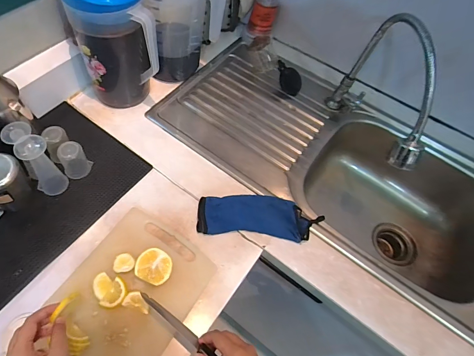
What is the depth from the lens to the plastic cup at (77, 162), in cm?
61.3
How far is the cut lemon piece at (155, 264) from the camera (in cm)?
53.2
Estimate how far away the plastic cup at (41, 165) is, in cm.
56.6
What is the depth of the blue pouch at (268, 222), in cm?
60.0
